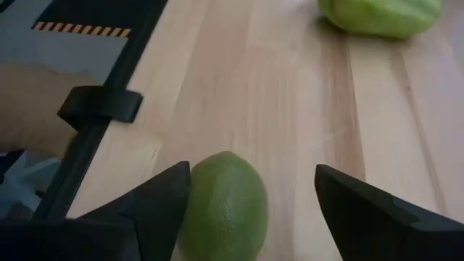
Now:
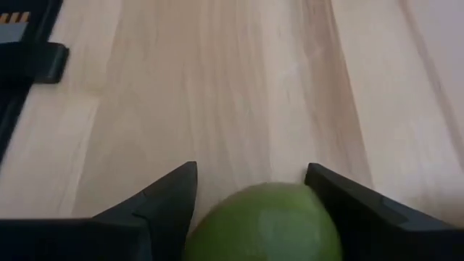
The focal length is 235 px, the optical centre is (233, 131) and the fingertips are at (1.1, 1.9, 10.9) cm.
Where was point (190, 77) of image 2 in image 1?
[236, 136]
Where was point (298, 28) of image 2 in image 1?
[326, 111]
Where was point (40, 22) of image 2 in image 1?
[119, 71]
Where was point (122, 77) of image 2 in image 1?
[183, 128]
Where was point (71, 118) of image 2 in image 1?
[139, 154]
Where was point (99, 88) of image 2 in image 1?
[163, 132]
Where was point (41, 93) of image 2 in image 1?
[117, 129]
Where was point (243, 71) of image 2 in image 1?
[279, 139]
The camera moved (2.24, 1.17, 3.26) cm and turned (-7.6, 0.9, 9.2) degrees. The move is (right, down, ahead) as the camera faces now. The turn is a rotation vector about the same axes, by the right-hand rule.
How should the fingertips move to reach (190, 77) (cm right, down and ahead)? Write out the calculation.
In image 1: (236, 136)
Lens distortion: small
With the camera's turn undone = (236, 136) rotated by (7.6, -0.9, -9.2) degrees = (231, 105)
Shift in x = 231 − 190 = 41 px
Pixels from centre = 231 − 233 = -2 px
Depth = (focal length × move right − pixels from centre × move ahead) ÷ shift = (235 × 2.24 − (-2) × 3.26) ÷ 41 = (526.4 − (-6.52)) ÷ 41 = 532.92 ÷ 41 = 13.0 cm
Right of the camera = (x − centre x) × depth ÷ focal length = (190 − 233) × 13.0 ÷ 235 = -2.4 cm
Down from the camera = (y − centre y) × depth ÷ focal length = (77 − 131) × 13.0 ÷ 235 = -3.0 cm
Offset = (right, down, depth) − fingertips = (-2.4, -3.0, 13.0) − (1.1, 1.9, 10.9) = (-3.5, -4.9, 2.1) cm
Between the fingers? no
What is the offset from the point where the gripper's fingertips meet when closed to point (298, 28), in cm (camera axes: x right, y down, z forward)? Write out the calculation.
In image 1: (326, 111)
Lens distortion: small
With the camera's turn undone = (326, 111) rotated by (7.6, -0.9, -9.2) degrees = (317, 65)
Shift in y = 65 − 28 = 37 px
Pixels from centre = 65 − 131 = -66 px
Depth = (focal length × move down − pixels from centre × move ahead) ÷ shift = (235 × 1.17 − (-66) × 3.26) ÷ 37 = (274.95 − (-215.16)) ÷ 37 = 490.11 ÷ 37 = 13.2 cm
Right of the camera = (x − centre x) × depth ÷ focal length = (298 − 233) × 13.2 ÷ 235 = 3.7 cm
Down from the camera = (y − centre y) × depth ÷ focal length = (28 − 131) × 13.2 ÷ 235 = -5.8 cm
Offset = (right, down, depth) − fingertips = (3.7, -5.8, 13.2) − (1.1, 1.9, 10.9) = (2.6, -7.7, 2.3) cm
Between the fingers? no
